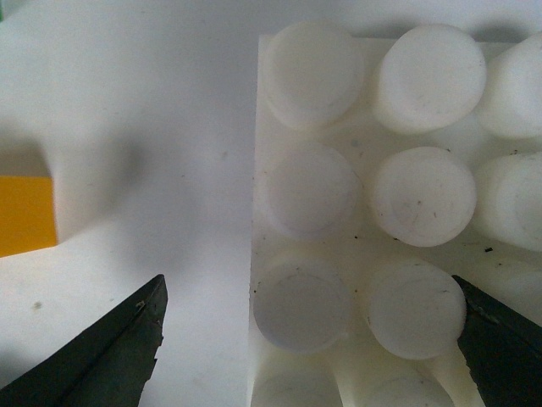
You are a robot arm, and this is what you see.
fingers -> the yellow block at [27, 205]: lateral, vertical, depth? left 10.5 centimeters, then up 0.4 centimeters, then forward 3.9 centimeters
